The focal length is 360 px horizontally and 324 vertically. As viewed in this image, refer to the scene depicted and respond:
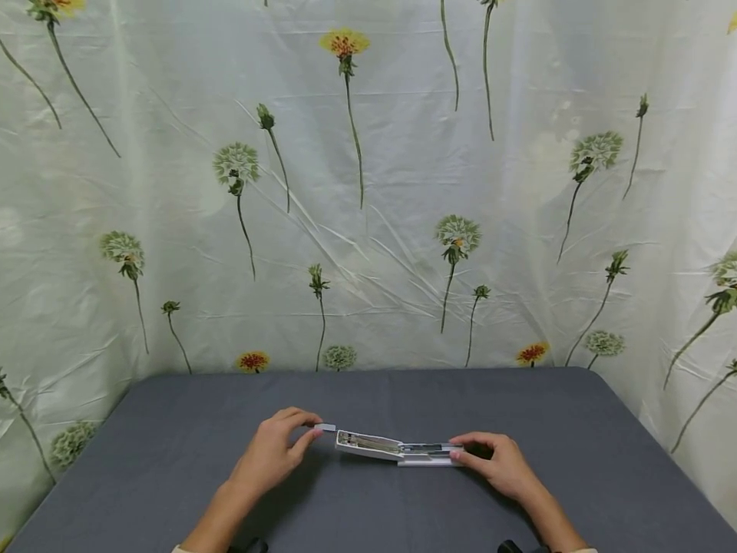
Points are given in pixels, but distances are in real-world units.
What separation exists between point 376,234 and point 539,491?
499mm

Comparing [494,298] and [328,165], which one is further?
[494,298]

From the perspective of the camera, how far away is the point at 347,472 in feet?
1.924

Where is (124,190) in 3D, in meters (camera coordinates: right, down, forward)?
(-0.406, -0.159, 0.608)

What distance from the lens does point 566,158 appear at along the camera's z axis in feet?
2.010

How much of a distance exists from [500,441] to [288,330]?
0.460 m

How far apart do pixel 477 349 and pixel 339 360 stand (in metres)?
0.307

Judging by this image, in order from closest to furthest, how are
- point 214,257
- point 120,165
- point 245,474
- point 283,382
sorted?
point 245,474 → point 120,165 → point 214,257 → point 283,382

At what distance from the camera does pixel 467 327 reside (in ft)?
2.485

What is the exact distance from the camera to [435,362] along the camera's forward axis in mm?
805

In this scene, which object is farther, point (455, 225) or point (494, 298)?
point (494, 298)

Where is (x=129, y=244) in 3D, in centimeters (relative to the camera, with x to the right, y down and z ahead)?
(-43.2, -6.4, 66.0)

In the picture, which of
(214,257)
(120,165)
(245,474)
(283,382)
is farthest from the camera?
(283,382)

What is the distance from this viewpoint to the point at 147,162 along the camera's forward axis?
58.5 cm

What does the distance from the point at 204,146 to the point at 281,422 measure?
19.35 inches

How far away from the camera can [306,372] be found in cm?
81.1

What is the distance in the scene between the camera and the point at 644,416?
0.651 metres

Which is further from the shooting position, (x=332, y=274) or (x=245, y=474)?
(x=332, y=274)

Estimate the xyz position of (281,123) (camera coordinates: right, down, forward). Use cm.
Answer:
(-13.7, -26.8, 57.2)

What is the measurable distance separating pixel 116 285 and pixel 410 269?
1.826 ft

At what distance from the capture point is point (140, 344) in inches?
29.74

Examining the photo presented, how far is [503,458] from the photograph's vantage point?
536 mm

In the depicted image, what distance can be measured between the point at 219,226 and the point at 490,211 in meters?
0.487
